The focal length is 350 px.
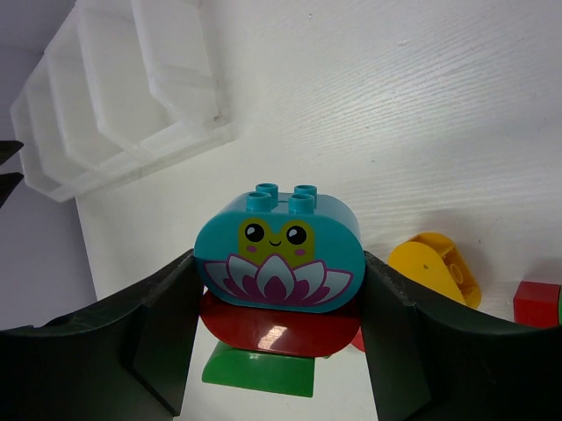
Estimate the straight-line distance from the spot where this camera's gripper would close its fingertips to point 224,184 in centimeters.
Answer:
24.1

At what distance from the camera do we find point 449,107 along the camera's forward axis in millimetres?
219

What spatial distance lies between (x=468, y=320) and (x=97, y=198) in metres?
0.656

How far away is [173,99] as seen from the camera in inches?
12.25

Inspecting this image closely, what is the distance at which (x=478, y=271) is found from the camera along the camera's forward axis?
0.730 ft

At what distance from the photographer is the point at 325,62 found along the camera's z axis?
27.3 cm

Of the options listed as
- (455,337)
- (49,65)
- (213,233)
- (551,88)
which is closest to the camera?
(455,337)

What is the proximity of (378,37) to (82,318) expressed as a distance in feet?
0.814

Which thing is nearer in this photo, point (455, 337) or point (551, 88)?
point (455, 337)

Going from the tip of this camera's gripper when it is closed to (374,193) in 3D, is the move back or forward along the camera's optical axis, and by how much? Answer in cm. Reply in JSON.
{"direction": "forward", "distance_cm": 11.3}

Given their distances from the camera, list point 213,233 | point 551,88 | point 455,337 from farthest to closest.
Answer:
point 551,88 > point 213,233 > point 455,337

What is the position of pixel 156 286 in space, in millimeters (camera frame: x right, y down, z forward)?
(-35, 23, 101)

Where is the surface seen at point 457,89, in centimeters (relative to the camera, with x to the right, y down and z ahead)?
(11.2, -7.5, 21.4)

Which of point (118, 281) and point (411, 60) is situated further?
point (118, 281)

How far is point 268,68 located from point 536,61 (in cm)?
20.1

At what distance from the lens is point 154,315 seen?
3.56 inches

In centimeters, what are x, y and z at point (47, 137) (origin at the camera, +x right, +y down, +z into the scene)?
(-36.2, -11.3, 53.9)

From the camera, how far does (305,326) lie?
0.423ft

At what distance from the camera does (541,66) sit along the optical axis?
7.31 inches

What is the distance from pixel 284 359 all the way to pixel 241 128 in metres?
0.258

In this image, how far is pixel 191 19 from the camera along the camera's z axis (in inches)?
13.60

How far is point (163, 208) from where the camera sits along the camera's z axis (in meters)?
0.469

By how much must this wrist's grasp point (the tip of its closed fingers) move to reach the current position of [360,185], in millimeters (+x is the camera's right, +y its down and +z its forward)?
(64, -39, 120)

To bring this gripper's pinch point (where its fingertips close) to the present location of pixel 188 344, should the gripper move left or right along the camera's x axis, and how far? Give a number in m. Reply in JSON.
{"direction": "left", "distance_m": 0.032}

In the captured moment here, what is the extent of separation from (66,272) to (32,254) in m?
0.069

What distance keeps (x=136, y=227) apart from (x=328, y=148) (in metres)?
0.369

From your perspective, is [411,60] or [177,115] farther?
[177,115]
